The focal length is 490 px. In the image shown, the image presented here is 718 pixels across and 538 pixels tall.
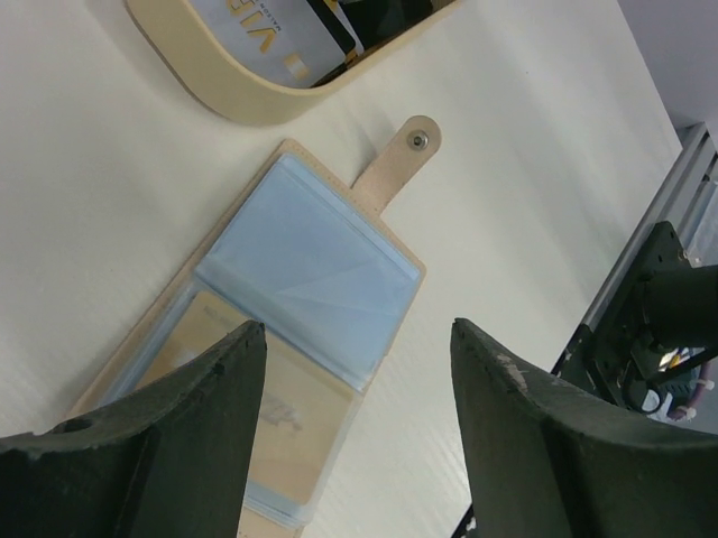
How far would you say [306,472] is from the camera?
0.670ft

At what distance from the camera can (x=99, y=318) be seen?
17.7 cm

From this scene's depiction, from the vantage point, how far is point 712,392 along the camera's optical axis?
45.9cm

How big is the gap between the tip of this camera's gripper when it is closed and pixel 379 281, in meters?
0.092

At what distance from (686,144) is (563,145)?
26.7 cm

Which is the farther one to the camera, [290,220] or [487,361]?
[290,220]

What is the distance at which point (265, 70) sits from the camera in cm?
21.3

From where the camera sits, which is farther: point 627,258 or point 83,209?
point 627,258

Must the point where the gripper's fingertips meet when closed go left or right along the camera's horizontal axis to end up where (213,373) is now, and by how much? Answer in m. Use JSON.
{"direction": "left", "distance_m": 0.029}

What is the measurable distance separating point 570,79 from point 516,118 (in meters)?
0.096

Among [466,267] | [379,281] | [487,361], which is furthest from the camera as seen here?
[466,267]

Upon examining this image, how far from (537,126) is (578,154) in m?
0.054

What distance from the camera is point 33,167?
172 mm

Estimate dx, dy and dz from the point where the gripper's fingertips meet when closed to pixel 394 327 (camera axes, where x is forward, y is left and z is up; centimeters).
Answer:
(9.3, -1.8, -1.0)

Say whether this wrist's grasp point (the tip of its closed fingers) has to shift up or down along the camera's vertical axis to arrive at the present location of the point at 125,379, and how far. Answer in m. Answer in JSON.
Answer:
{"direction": "down", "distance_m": 0.020}

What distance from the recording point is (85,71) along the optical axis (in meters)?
0.187

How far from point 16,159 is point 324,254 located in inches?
4.82

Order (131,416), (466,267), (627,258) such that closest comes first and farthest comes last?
(131,416), (466,267), (627,258)

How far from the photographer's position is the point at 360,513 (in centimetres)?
22.5

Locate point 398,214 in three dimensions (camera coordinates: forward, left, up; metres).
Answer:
(0.267, -0.022, 0.030)

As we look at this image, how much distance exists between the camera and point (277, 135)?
231 millimetres

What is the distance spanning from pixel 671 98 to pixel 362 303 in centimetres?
54.7

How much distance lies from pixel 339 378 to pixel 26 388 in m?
0.120

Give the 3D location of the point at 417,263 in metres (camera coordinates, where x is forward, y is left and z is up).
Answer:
(0.262, -0.032, 0.003)

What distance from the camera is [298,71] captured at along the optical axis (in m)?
0.221

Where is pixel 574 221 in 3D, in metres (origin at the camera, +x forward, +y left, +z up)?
(0.370, -0.166, 0.037)

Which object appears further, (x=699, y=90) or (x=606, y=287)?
(x=699, y=90)
